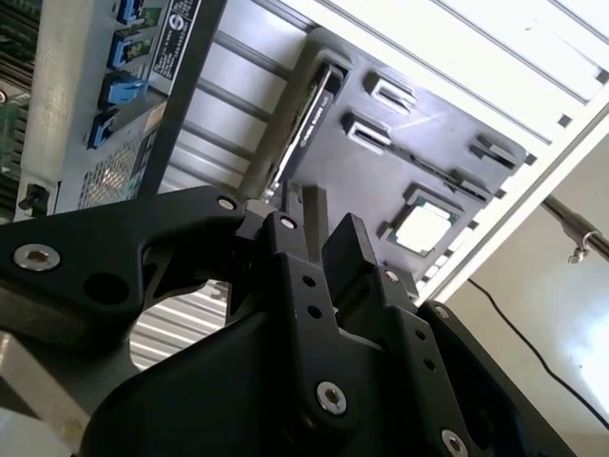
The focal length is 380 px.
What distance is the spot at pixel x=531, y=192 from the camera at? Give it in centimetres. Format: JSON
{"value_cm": 36.1}
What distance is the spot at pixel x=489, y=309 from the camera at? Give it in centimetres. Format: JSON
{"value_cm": 160.7}
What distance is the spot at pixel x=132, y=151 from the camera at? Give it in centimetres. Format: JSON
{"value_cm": 26.6}
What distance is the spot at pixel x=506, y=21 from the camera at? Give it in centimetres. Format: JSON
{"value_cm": 28.5}
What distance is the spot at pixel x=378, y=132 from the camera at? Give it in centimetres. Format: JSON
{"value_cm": 30.5}
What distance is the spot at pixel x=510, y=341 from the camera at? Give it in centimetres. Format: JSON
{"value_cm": 170.7}
